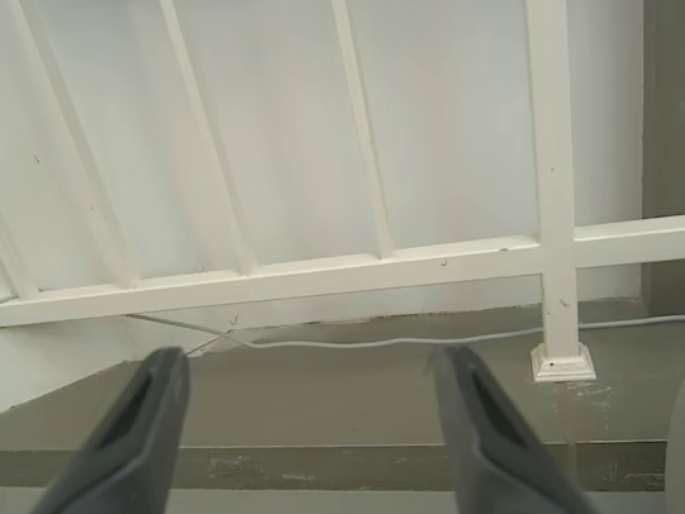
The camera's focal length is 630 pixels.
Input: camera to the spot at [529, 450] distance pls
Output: 84 millimeters
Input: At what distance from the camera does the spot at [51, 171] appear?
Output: 936 millimeters
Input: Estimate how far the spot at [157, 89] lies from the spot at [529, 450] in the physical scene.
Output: 1011 millimeters
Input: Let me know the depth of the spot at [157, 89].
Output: 997 millimeters
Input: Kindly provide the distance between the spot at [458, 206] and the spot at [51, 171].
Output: 631 millimeters
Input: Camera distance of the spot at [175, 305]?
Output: 864 millimeters
